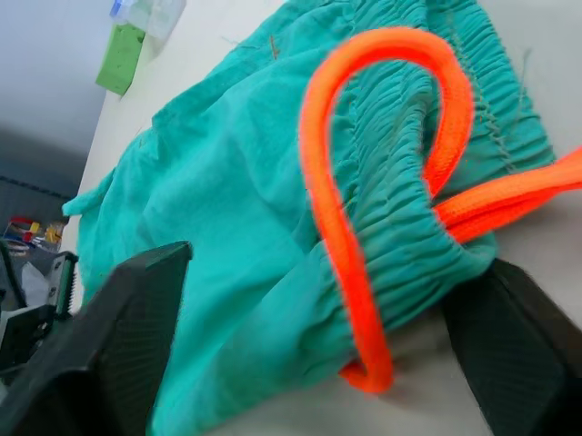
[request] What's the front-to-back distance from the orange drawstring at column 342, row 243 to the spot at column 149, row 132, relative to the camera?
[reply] Estimated 0.173 meters.
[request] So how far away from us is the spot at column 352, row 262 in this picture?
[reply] Looks like 0.066 meters.
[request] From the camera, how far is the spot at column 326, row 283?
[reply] About 0.071 meters.
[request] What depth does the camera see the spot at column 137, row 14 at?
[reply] Its depth is about 0.464 meters.
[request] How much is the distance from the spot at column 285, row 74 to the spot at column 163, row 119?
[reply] They're about 0.112 meters apart.
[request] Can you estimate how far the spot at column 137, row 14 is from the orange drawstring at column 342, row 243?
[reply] Looks like 0.527 meters.
